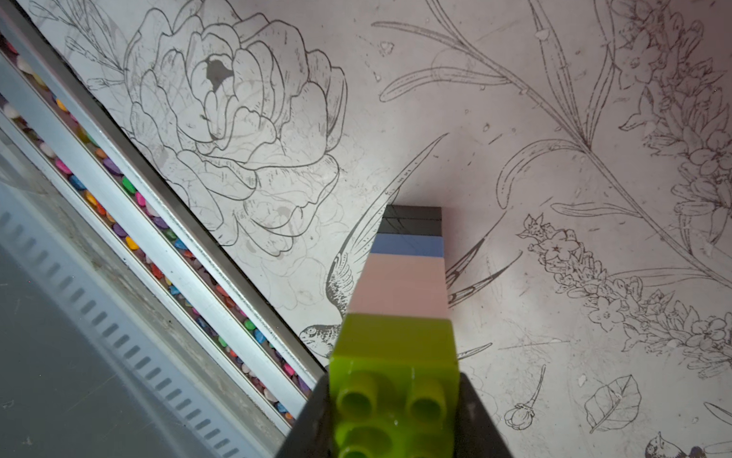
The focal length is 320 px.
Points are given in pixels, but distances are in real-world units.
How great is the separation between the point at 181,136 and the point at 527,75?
195 mm

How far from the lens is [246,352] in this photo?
24.7 cm

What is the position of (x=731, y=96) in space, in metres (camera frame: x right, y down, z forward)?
(0.171, -0.058, 0.135)

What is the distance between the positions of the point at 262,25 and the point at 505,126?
13.5cm

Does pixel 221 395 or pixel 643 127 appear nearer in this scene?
pixel 643 127

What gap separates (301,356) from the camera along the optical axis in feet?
0.798

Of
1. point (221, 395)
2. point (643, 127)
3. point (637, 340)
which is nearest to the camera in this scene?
point (643, 127)

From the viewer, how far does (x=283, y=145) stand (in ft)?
0.619

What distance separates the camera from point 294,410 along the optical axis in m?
0.260

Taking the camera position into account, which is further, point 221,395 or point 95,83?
point 221,395

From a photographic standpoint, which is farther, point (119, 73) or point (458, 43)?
point (119, 73)

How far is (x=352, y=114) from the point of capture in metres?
0.174

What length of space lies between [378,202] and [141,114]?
147 mm

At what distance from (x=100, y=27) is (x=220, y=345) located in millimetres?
200

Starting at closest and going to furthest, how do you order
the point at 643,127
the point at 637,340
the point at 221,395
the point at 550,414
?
the point at 643,127, the point at 637,340, the point at 550,414, the point at 221,395

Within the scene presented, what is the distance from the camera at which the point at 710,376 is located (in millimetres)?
187

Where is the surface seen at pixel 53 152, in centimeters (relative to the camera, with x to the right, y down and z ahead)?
(-19.9, -4.6, 22.3)

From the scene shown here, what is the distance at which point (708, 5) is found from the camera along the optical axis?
0.125 meters

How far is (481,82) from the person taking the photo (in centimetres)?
15.5

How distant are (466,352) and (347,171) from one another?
13.5 centimetres

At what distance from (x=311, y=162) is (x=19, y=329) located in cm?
27.7

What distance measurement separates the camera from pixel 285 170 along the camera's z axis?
19.4 cm

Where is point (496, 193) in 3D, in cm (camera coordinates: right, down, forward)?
(7.2, -1.9, 17.4)
